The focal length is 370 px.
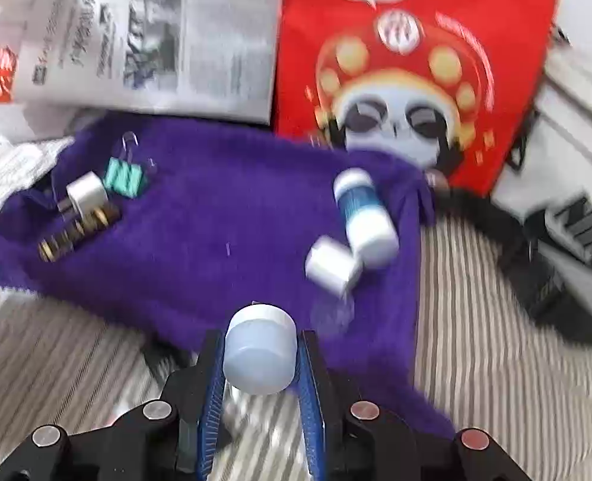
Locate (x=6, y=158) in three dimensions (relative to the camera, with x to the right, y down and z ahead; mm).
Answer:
(-369, -110, 352)

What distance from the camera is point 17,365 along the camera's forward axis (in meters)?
0.187

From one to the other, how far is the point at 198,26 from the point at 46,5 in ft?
0.580

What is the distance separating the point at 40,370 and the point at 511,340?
347 millimetres

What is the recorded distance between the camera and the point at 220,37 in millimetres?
292

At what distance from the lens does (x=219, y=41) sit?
29.4 cm

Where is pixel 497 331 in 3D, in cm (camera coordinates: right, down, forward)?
(16.2, 7.0, 25.1)

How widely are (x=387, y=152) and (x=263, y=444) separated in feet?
0.843

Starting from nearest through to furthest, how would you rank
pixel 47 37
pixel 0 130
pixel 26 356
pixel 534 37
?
1. pixel 26 356
2. pixel 534 37
3. pixel 47 37
4. pixel 0 130

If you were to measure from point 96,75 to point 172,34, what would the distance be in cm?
8.7

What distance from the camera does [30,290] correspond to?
227 mm

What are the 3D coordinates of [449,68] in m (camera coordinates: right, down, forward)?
(0.131, -0.142, 0.260)

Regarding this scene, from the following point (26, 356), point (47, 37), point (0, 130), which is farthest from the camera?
point (0, 130)

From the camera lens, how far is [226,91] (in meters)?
0.322

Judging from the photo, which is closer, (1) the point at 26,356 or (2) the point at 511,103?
(1) the point at 26,356

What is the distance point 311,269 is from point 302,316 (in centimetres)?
3.3

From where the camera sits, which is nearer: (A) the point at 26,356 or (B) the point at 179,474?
(B) the point at 179,474

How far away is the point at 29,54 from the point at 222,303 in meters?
0.306

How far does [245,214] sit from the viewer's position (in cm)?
30.3

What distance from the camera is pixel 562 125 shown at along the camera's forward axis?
0.797ft

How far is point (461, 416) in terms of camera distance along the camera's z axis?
201mm

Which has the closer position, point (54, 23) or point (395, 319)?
point (395, 319)

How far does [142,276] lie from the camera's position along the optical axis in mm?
248
